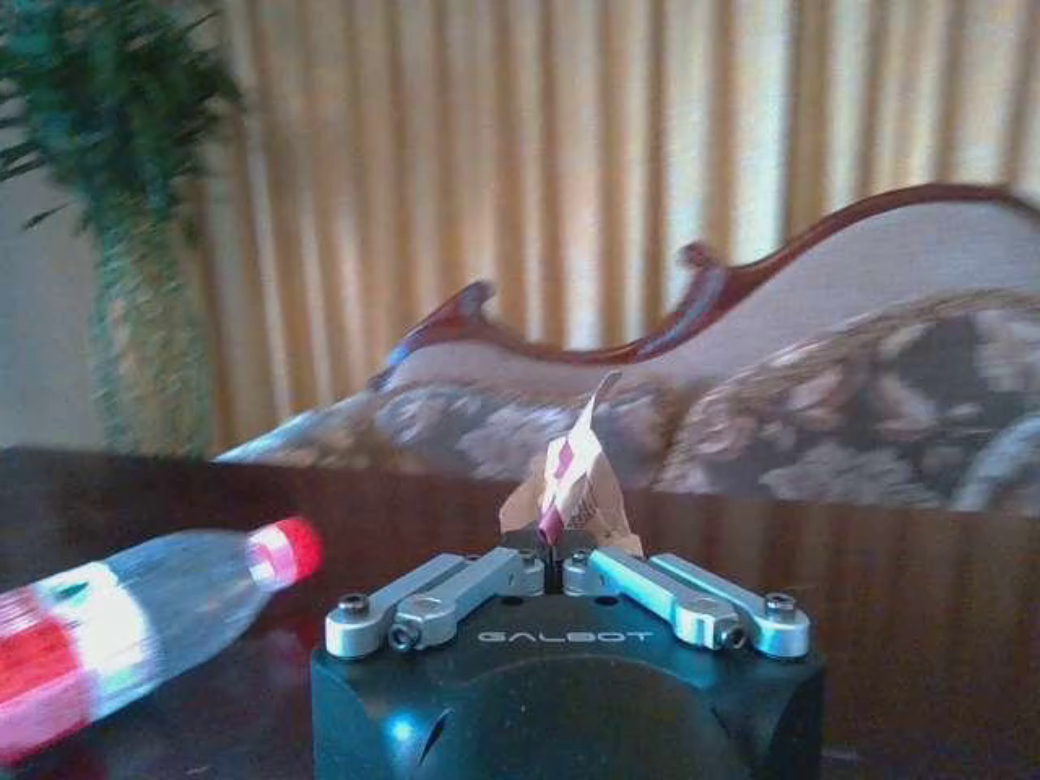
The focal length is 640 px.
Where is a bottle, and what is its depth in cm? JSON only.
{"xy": [99, 632], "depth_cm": 23.8}
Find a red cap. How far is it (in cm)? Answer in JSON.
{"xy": [286, 545], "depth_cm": 32.0}
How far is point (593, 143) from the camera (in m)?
2.039
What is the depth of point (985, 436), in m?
1.144
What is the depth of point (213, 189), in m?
2.451
